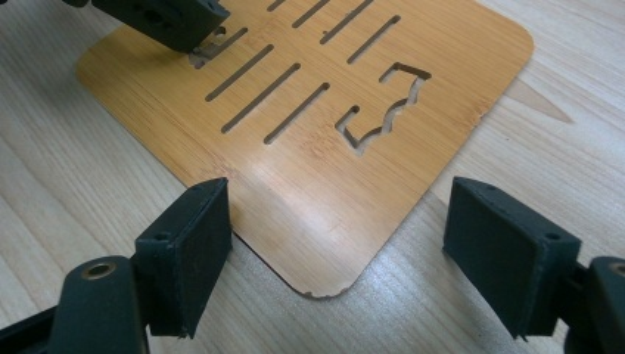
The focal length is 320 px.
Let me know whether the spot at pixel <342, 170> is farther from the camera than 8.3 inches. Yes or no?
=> No
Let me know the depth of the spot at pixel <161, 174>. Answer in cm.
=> 11.5 centimetres
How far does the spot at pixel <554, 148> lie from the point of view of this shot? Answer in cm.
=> 11.7 centimetres
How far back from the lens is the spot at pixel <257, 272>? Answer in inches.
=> 4.0 inches
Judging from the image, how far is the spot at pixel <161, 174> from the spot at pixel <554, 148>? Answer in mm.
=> 144 millimetres
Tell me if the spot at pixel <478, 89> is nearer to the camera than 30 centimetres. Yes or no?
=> Yes
